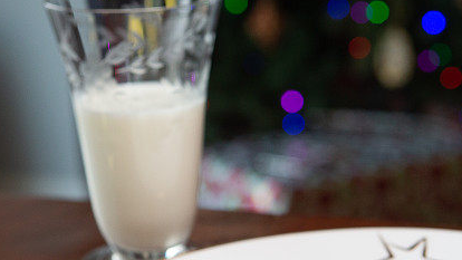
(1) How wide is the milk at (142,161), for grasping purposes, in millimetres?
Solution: The width of the milk at (142,161) is 56 mm.
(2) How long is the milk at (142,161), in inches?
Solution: In real life, the milk at (142,161) is about 3.2 in long.
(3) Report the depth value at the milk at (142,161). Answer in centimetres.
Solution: Seen from the camera, the milk at (142,161) lies at a depth of 61.8 cm.
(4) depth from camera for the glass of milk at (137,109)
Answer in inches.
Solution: Seen from the camera, the glass of milk at (137,109) lies at a depth of 24.2 in.
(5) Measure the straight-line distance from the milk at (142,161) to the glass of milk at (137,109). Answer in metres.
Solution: The Euclidean distance from the milk at (142,161) to the glass of milk at (137,109) measures 0.025 m.
